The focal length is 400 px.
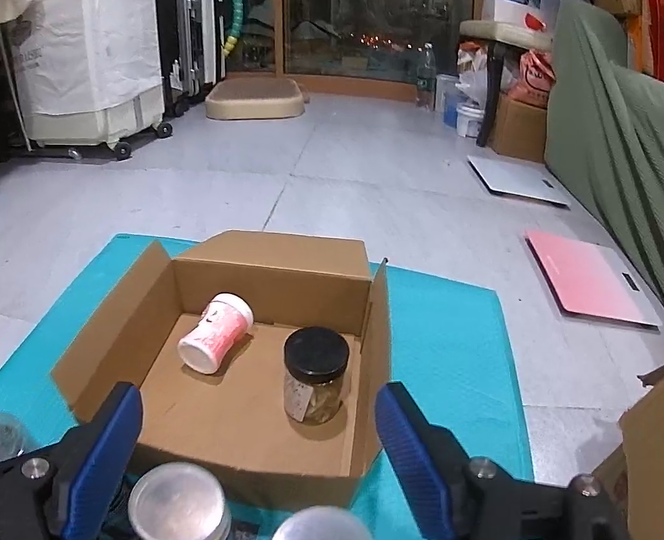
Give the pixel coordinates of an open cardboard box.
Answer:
[359,466]

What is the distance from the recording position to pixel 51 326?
0.431 metres

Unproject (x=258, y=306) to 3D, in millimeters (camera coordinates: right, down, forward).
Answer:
(-86, 44, 462)

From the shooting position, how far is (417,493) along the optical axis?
84 millimetres

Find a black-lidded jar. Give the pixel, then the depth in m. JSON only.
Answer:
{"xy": [315, 374], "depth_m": 0.320}

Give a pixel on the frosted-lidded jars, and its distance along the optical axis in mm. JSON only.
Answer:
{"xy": [179, 511], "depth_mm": 184}

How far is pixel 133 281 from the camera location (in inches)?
14.19

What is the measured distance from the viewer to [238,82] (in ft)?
5.452

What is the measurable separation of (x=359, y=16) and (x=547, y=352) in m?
2.168

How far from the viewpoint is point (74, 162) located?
0.976m

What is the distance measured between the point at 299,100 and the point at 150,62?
0.585 m

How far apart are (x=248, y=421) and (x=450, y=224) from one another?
0.572 metres

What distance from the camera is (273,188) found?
2.759ft

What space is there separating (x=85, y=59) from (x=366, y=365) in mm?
981

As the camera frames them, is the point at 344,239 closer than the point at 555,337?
No

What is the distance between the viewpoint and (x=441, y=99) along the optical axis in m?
1.637

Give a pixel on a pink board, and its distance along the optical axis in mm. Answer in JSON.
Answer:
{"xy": [592, 278], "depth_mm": 625}

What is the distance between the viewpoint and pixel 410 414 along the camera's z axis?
3.99 inches

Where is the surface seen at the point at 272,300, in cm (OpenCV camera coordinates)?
(-6.9, 3.5, 45.7)

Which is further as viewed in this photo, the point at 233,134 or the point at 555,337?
the point at 233,134

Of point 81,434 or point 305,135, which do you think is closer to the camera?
point 81,434

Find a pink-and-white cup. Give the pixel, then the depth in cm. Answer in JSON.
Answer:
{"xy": [216, 332], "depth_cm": 38.9}

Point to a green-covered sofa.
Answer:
(662,194)
